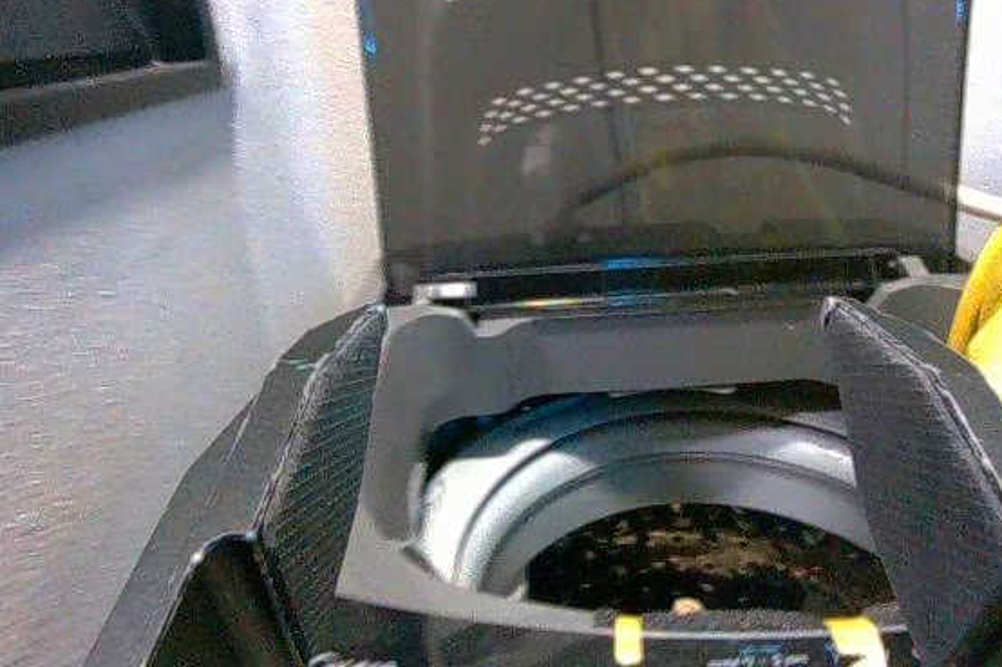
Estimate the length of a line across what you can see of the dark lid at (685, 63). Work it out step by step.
True size ≈ 41.9 cm
Endpoints: (367, 85), (965, 45)
Apparent size = √((965 − 367)² + (85 − 45)²) = 599 px
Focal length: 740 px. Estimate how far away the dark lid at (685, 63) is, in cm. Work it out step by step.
Depth = focal length × true size ÷ apparent size = 740 × 41.9 ÷ 599 = 51.8 cm
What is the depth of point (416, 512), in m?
0.469
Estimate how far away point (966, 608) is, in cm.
7.3
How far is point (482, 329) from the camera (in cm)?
52.0
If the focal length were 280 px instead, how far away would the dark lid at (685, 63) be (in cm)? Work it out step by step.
Depth = focal length × true size ÷ apparent size = 280 × 41.9 ÷ 599 = 19.6 cm
